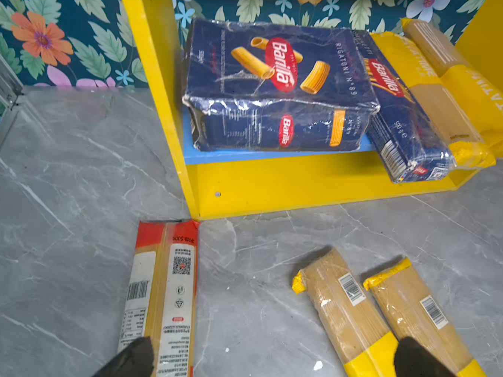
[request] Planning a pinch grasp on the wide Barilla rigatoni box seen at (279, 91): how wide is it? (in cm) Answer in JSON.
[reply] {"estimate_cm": 19.4}
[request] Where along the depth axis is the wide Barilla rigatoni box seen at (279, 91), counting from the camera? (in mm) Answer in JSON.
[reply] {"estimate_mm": 258}
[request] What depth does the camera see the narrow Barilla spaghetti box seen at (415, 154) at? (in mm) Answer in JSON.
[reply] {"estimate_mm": 272}
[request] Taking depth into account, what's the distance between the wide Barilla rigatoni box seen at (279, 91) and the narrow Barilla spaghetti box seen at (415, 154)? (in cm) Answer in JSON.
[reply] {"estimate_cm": 16.1}
